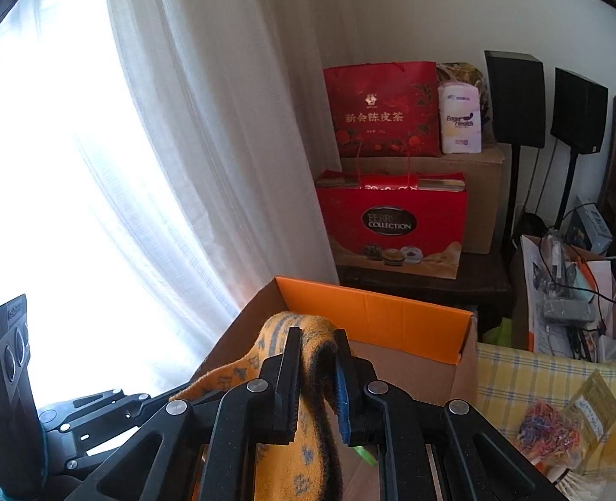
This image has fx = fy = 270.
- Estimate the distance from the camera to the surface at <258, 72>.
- 12.0 in
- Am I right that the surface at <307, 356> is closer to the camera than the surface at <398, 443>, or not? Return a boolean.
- false
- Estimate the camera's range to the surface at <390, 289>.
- 24.5 in
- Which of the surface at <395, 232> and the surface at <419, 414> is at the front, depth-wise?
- the surface at <419, 414>
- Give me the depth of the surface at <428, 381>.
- 9.9 in
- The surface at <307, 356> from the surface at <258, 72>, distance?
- 14.3 in
